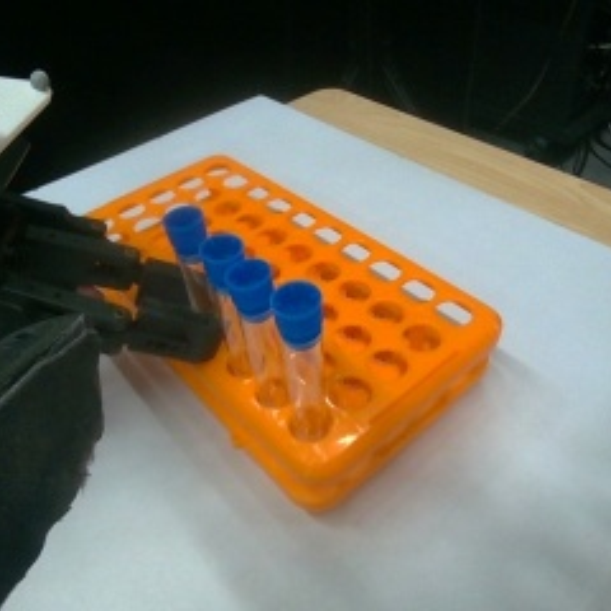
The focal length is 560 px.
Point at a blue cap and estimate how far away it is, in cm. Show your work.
Position in the image: (296, 299)
Edges: (296, 281), (296, 347)
Apparent size = 347 - 281 = 66 px
True size: about 2.1 cm
Distance from the camera = focal length * true size / apparent size = 560 * 2.1 / 66 = 17.8 cm
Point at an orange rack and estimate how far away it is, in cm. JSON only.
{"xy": [411, 334], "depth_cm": 26.0}
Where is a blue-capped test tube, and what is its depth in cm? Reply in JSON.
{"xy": [250, 286], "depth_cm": 18.4}
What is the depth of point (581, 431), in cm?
26.5
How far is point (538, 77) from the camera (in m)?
1.390
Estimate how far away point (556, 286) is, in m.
0.339
